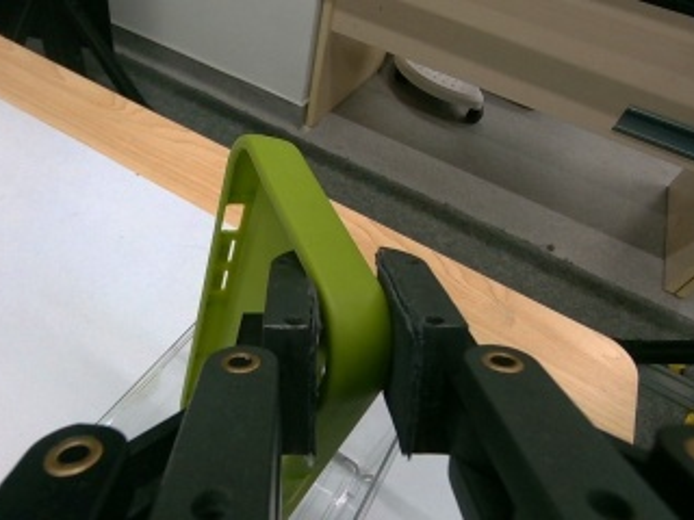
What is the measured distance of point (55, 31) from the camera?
4.478 feet

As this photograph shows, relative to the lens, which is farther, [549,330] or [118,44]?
[118,44]

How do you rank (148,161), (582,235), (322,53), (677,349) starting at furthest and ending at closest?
(582,235) > (322,53) > (677,349) > (148,161)

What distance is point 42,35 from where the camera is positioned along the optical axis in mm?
1361

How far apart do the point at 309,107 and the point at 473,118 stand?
0.67m

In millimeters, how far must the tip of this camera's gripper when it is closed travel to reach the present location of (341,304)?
26

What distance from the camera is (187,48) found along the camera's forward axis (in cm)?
158.6

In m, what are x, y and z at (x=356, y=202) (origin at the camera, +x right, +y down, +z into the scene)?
(0.026, -0.169, 1.400)

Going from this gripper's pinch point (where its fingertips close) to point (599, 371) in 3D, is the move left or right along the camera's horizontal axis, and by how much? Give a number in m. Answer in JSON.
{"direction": "right", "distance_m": 0.181}

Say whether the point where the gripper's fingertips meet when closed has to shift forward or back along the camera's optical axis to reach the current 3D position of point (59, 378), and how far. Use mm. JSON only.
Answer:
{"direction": "forward", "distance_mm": 130}

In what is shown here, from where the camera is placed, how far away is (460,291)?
1.226ft

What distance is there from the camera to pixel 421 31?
48.62 inches

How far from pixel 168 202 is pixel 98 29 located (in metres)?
1.39

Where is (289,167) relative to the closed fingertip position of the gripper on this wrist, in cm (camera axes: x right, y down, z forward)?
(-1.5, -3.3, 2.2)

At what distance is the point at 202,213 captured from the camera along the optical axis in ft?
1.14

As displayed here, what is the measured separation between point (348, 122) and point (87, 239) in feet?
4.75

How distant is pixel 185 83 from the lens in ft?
5.35

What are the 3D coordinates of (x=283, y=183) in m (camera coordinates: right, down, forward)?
(-0.017, -0.021, 0.125)

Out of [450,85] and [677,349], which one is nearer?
[677,349]

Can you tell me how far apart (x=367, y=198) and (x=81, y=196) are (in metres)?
1.13

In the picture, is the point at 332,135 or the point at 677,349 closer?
the point at 677,349

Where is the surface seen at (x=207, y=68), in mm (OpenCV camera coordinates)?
(-485, -666, 1590)

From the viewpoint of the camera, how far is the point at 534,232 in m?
1.46

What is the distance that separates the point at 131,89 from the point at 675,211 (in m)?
1.78

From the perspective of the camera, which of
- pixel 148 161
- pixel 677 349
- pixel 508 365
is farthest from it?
pixel 677 349

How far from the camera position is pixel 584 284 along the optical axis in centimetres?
135.4

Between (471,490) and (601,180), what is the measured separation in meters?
1.89
